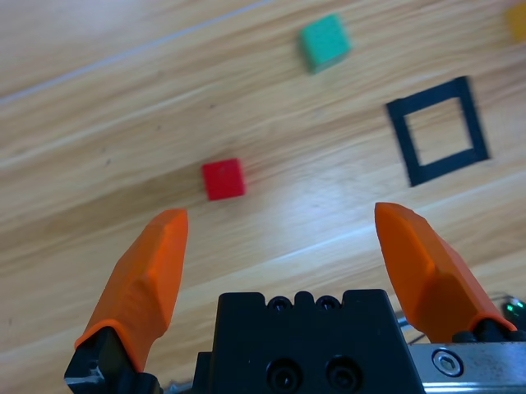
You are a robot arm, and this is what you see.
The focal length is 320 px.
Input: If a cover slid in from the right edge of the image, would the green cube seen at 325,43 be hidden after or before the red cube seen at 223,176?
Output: before
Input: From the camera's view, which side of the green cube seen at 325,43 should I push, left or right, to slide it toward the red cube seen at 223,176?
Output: right
